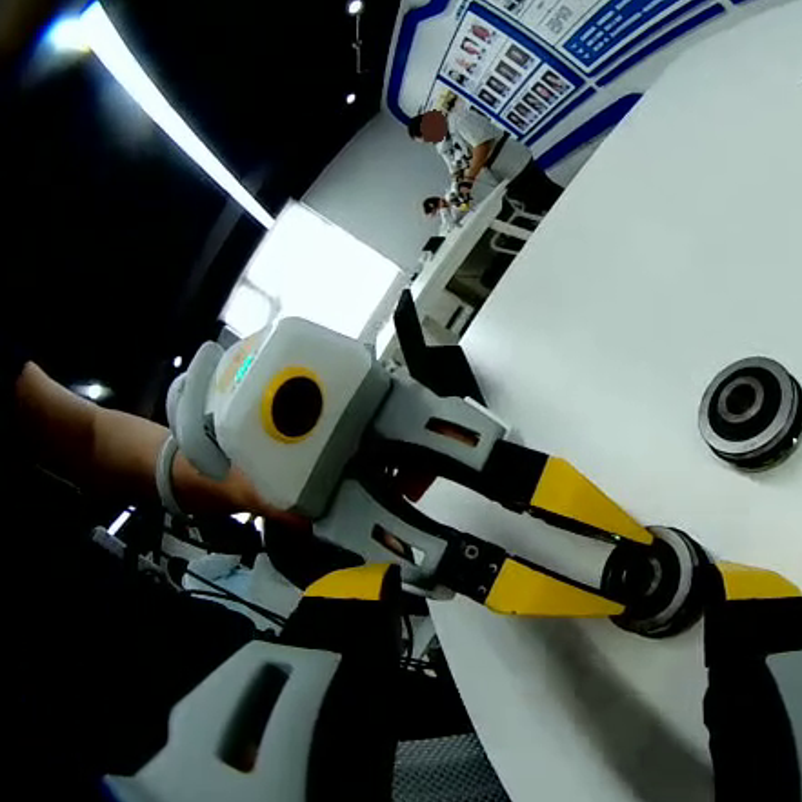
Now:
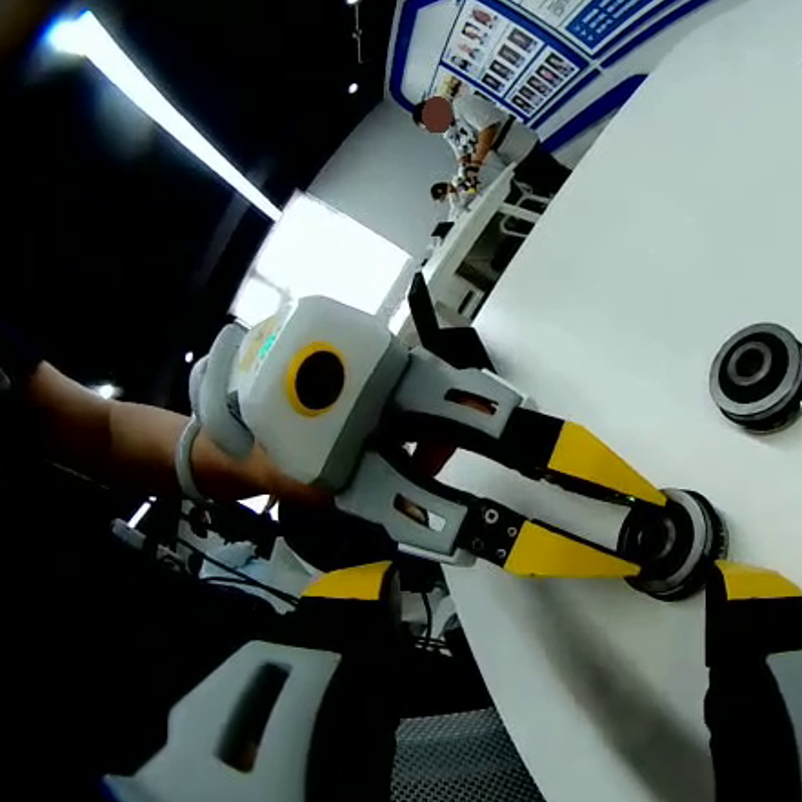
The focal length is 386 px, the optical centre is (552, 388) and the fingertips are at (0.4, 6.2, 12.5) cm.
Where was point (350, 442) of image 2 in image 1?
[328, 470]
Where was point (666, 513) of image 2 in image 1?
[652, 552]
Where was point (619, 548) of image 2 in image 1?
[603, 587]
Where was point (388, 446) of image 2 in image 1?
[367, 473]
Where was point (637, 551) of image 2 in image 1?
[622, 590]
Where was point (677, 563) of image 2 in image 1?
[664, 601]
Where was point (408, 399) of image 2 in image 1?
[388, 426]
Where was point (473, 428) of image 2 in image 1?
[455, 459]
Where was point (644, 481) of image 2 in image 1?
[630, 518]
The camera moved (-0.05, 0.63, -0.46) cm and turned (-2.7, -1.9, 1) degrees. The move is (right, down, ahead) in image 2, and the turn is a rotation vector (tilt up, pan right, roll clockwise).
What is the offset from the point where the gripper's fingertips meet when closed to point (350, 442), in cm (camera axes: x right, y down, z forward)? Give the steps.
Same point in image 1: (328, 470)
Lens distortion: too large to triangulate
Depth ≈ 13.4 cm
Right of the camera ≈ -7.9 cm
Down from the camera ≈ 2.1 cm
From the fingertips = (right, down, depth) - fingertips = (-7.9, 2.1, 13.4) - (0.4, 6.2, 12.5) = (-8.3, -4.1, 0.9) cm
Between the fingers? no
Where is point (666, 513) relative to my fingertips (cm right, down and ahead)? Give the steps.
Same point in image 1: (652, 552)
Lens distortion: too large to triangulate
Depth ≈ 13.1 cm
Right of the camera ≈ 4.2 cm
Down from the camera ≈ 4.6 cm
From the fingertips = (right, down, depth) - fingertips = (4.2, 4.6, 13.1) - (0.4, 6.2, 12.5) = (3.8, -1.6, 0.6) cm
Between the fingers? maybe
